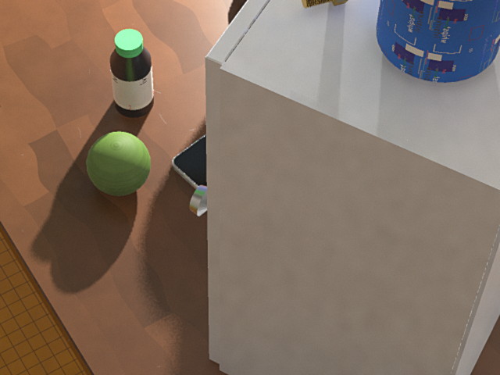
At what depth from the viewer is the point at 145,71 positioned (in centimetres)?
142.8

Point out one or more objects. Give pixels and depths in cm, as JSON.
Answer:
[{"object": "bottle", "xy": [131, 75], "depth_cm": 142.1}]

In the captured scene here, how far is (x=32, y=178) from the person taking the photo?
143.4 centimetres

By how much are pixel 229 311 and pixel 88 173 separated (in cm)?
28.3

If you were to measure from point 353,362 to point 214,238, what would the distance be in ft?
0.552

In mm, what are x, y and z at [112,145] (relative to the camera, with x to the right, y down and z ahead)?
(-146, -44, 1375)

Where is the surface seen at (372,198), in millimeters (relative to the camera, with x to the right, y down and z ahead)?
(89, 8, 942)

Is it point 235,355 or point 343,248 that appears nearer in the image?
point 343,248

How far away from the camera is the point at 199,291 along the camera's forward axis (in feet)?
4.451

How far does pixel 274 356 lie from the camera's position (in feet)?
3.999

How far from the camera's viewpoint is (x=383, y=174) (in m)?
0.912

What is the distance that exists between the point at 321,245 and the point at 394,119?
0.554 ft

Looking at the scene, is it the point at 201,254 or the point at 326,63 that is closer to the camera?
the point at 326,63

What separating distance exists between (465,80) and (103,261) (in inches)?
22.66

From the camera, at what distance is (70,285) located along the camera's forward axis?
135.7 cm

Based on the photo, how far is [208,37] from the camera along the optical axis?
1.555 meters

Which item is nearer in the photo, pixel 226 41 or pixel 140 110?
pixel 226 41

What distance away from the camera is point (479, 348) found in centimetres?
126.0
